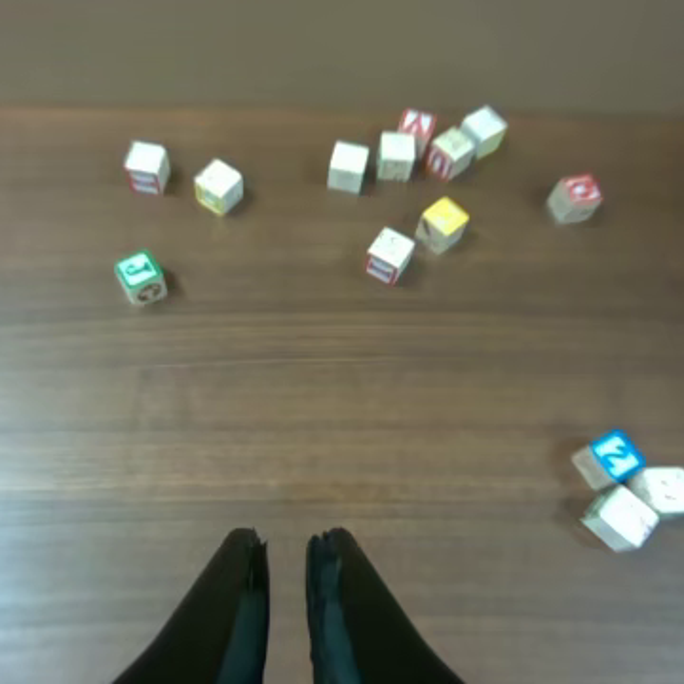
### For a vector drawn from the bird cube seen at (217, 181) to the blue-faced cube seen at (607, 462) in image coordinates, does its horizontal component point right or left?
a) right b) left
a) right

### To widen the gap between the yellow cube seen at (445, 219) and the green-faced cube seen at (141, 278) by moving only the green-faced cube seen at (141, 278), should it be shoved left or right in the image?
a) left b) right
a) left

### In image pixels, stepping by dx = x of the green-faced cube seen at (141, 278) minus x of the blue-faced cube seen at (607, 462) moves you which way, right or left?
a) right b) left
b) left

